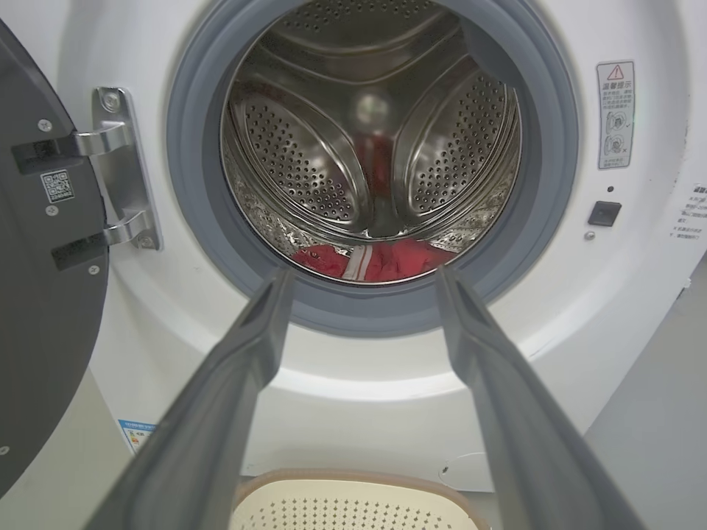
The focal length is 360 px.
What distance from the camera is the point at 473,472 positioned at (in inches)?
20.09

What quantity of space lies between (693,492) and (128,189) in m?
0.925

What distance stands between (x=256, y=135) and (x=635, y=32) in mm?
600

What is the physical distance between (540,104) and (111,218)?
1.209 feet

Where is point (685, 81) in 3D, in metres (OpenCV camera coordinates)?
(0.233, -0.130, 0.230)

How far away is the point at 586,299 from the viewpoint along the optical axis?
345mm

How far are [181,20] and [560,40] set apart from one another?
270 mm

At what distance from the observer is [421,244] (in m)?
0.546

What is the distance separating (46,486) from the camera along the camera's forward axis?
1.784ft

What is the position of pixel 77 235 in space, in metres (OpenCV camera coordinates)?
(-0.208, -0.022, 0.279)

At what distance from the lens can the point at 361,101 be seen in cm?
62.9

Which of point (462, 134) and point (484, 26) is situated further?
point (462, 134)

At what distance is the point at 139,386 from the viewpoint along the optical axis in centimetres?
44.2

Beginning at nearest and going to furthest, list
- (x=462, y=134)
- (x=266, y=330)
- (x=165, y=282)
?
(x=266, y=330), (x=165, y=282), (x=462, y=134)

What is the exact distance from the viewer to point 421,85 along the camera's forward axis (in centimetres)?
60.8

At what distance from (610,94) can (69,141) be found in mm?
400

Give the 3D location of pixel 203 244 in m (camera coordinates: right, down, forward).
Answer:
(-0.142, -0.019, 0.351)

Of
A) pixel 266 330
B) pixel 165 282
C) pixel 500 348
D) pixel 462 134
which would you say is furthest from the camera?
pixel 462 134

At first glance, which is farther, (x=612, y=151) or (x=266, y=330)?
(x=612, y=151)

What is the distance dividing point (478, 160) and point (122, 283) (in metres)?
0.604

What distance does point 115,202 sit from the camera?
0.328 meters

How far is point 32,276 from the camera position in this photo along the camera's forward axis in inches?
10.31

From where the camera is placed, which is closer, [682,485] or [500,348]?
[500,348]
